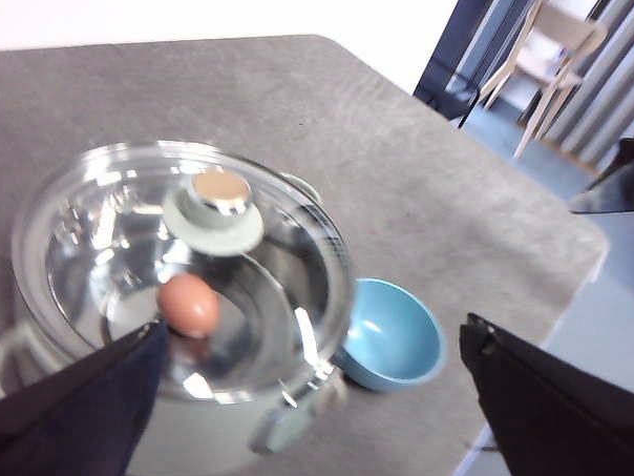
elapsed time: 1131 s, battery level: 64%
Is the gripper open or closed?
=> The gripper is open, with its two dark fingers spread wide apart.
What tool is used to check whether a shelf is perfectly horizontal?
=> A spirit level
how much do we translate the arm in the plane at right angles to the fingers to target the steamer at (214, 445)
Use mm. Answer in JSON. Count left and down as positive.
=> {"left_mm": 65, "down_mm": 162}
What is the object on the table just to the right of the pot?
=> It is a small light blue bowl or cup lying tipped on its side.
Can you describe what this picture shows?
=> A robot gripper reaches over a grey table holding a pot with a clear lid and a brown egg-like object inside, next to a small blue bowl, with a pale wooden chair in the background.
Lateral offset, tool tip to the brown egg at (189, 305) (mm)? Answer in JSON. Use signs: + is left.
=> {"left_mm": 100}
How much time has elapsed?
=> The elapsed time is 1131 seconds.
